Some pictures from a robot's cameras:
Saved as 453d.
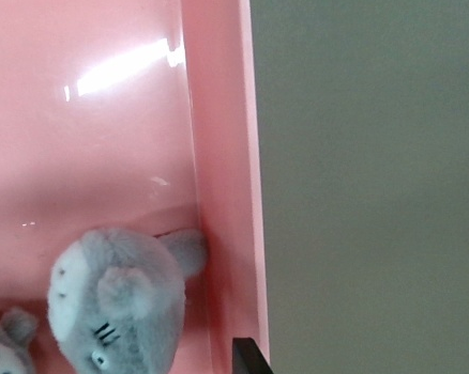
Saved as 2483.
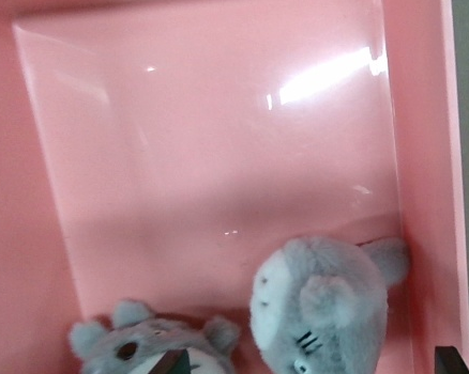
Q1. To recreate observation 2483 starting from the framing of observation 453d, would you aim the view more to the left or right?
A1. Left.

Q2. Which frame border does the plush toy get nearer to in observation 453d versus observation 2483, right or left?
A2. Left.

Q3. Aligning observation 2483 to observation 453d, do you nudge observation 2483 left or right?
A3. Left.

